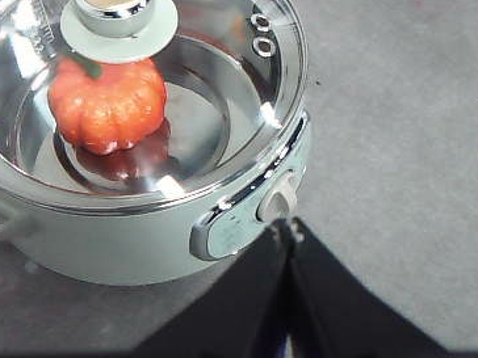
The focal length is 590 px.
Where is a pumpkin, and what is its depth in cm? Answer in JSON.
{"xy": [107, 106], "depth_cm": 39.1}
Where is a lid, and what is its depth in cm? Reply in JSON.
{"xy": [117, 71], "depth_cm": 38.9}
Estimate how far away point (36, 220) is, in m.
0.360
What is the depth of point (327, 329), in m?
0.084
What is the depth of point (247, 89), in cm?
49.5
